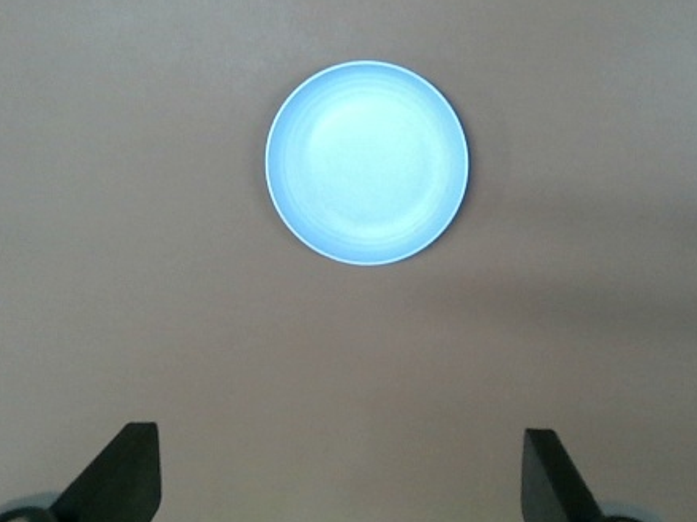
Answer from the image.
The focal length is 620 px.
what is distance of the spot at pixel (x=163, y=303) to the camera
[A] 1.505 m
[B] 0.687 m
B

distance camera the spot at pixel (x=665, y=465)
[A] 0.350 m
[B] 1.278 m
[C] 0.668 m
C

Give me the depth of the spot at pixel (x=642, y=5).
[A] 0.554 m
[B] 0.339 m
A

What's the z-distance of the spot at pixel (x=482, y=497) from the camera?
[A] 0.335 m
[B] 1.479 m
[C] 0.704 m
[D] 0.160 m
C

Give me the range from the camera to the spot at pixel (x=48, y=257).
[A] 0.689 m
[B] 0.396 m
A

